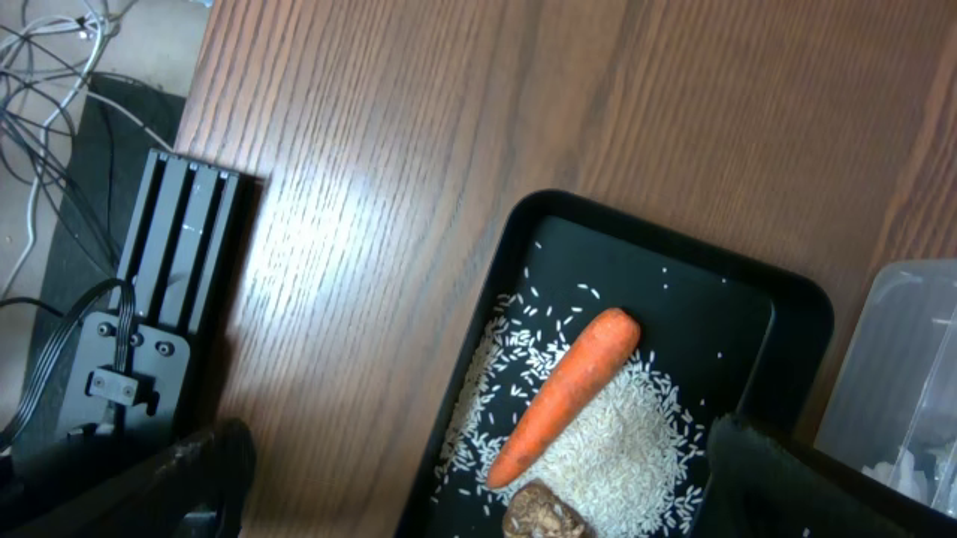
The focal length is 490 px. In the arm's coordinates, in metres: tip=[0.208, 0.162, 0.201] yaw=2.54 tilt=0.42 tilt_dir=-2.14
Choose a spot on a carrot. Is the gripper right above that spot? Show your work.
Carrot: pixel (592, 360)
Spot straight below the gripper: (484, 314)
Error right in the image ≈ 0.062 m
Error up in the image ≈ -0.023 m
Image right, in the arm's axes = (cos(yaw), sin(yaw)) = (cos(2.54), sin(2.54)) = (-0.824, 0.566)
Image up, in the arm's axes = (-sin(yaw), cos(yaw)) = (-0.566, -0.824)
Move = error right × image right + error up × image up = 0.062 × (-0.824, 0.566) + (-0.023) × (-0.566, -0.824) = (-0.038, 0.054) m
New position = tip + move = (0.208, 0.162) + (-0.038, 0.054) = (0.170, 0.216) m
Length of the move = √((-0.038)² + 0.054²) = 0.066 m
Lined up (within 0.02 m)? 0.066 ≥ 0.02, so no
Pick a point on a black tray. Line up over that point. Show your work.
Black tray: pixel (736, 316)
Spot straight below the gripper: (484, 314)
Error right in the image ≈ 0.156 m
Error up in the image ≈ 0.001 m
Image right, in the arm's axes = (cos(yaw), sin(yaw)) = (cos(2.54), sin(2.54)) = (-0.824, 0.566)
Image up, in the arm's axes = (-sin(yaw), cos(yaw)) = (-0.566, -0.824)
Move = error right × image right + error up × image up = 0.156 × (-0.824, 0.566) + 0.001 × (-0.566, -0.824) = (-0.129, 0.087) m
New position = tip + move = (0.208, 0.162) + (-0.129, 0.087) = (0.079, 0.249) m
Length of the move = √((-0.129)² + 0.087²) = 0.156 m
Lined up before moving (within 0.02 m)? 0.156 ≥ 0.02, so no
